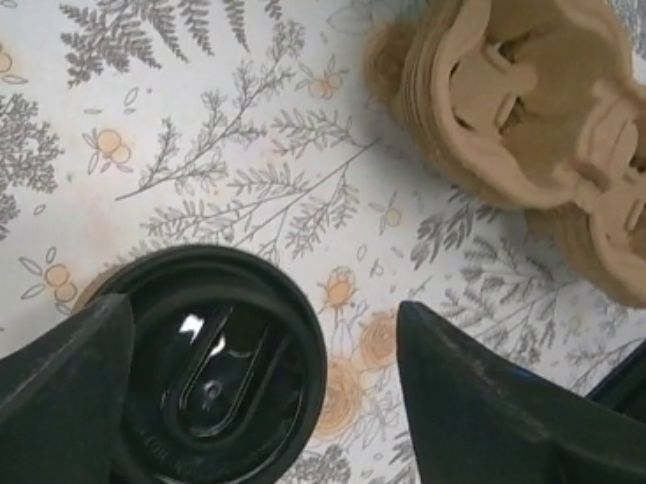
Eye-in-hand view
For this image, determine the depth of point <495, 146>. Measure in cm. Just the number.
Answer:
31.2
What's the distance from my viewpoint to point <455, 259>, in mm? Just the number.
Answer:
384
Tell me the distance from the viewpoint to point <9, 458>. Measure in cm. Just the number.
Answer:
8.2
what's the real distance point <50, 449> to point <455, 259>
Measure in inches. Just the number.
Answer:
12.1
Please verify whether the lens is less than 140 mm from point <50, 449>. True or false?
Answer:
True
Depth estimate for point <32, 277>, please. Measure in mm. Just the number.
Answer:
277
